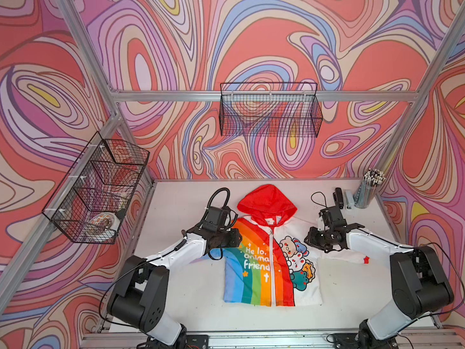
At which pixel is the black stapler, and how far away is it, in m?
(338, 199), 1.101 m
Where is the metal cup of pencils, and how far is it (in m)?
(364, 194), 1.046 m
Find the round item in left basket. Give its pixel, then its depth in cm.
(102, 223), 74.8 cm
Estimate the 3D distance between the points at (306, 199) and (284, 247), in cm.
29.1
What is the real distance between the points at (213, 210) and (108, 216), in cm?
33.7
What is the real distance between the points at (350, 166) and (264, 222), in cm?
56.5
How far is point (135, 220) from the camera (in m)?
1.123
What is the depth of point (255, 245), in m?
0.979
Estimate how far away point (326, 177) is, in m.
1.257
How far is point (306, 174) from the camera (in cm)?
125.0
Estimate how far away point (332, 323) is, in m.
0.800
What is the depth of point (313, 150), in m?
1.138
